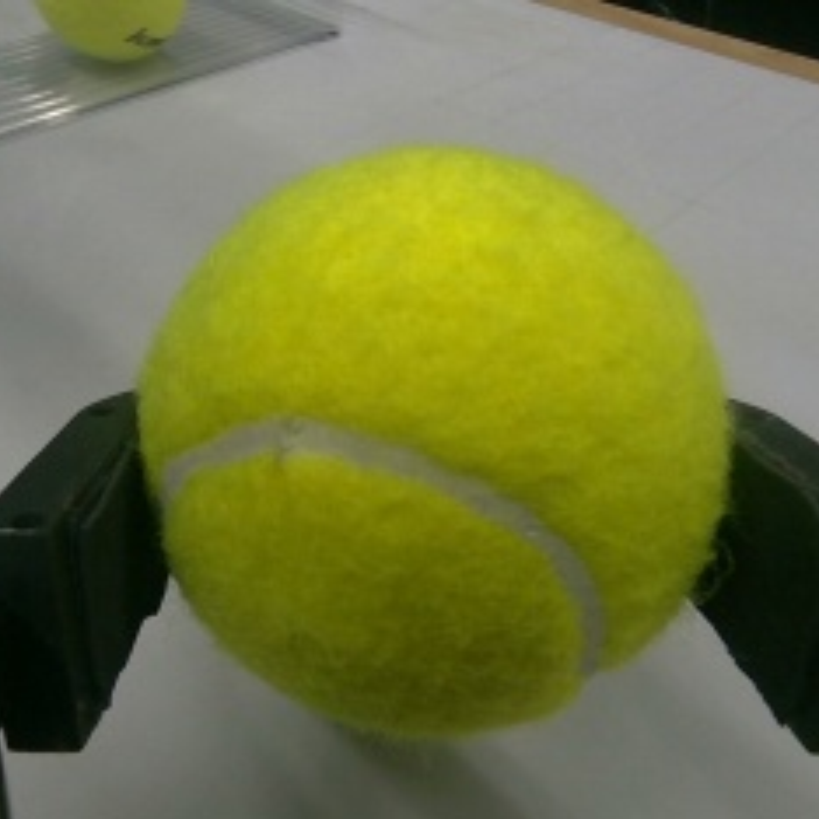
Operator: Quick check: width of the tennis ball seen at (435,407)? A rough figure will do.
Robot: Roughly 0.05 m.
